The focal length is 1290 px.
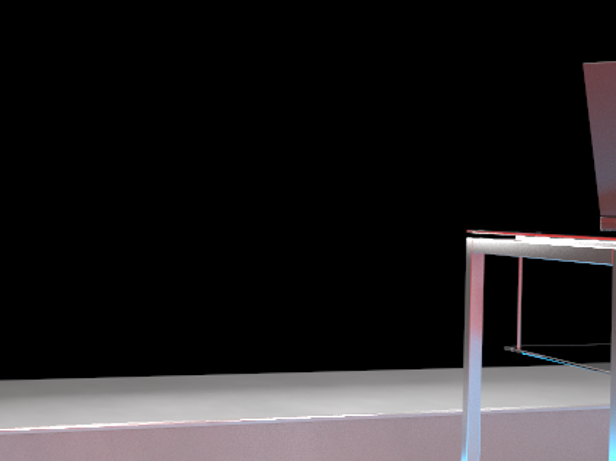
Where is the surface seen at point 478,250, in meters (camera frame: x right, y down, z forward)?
(0.30, 0.04, 2.27)

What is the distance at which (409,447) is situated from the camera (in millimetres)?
3025

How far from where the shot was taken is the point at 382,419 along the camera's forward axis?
300 cm

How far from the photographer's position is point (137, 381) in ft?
11.7

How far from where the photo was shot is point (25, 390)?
133 inches

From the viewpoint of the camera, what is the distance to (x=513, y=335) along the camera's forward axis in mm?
3972

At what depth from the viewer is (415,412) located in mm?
3038

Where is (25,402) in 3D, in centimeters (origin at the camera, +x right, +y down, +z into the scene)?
(-66, 40, 317)

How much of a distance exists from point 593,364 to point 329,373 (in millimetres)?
1763

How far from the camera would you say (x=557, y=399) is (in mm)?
3288

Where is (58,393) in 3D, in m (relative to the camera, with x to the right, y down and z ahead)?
(-0.61, 0.40, 3.32)

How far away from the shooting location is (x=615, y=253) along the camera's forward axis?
1.81 m

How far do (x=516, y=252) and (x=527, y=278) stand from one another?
1.89 meters

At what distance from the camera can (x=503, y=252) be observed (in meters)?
2.17
